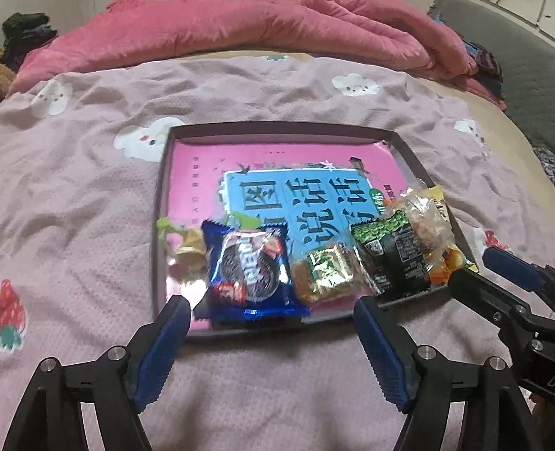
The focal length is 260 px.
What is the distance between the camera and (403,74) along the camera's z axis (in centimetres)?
46.4

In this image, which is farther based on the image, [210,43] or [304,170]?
[210,43]

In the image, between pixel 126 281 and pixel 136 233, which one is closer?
pixel 126 281

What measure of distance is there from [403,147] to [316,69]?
0.23 metres

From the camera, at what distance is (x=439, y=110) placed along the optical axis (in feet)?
1.56

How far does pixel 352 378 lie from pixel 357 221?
0.504ft

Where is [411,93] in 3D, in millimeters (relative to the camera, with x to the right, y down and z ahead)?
(294, -290, 473)

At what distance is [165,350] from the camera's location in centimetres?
8.3

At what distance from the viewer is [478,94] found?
93.4 centimetres

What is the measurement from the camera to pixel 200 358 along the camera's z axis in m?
0.16

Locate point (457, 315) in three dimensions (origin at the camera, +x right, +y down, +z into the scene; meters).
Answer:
(0.184, 0.091, 0.211)

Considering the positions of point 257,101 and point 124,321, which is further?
point 257,101

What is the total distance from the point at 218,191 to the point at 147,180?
2.97 inches

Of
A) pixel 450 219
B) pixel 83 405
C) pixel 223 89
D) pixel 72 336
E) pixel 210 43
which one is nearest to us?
pixel 83 405

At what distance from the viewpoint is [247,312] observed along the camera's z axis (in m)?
0.15

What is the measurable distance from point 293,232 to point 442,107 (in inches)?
21.23

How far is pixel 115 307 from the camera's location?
0.17 metres

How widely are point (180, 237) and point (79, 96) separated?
36.3 centimetres

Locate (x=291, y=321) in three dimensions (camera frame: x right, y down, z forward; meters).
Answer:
(0.009, 0.063, 0.166)

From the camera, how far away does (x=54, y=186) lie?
0.21 m

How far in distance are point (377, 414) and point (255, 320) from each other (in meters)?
0.13

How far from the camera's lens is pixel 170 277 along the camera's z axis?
0.649 ft

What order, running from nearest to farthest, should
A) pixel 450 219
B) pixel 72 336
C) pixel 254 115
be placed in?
pixel 72 336 < pixel 450 219 < pixel 254 115
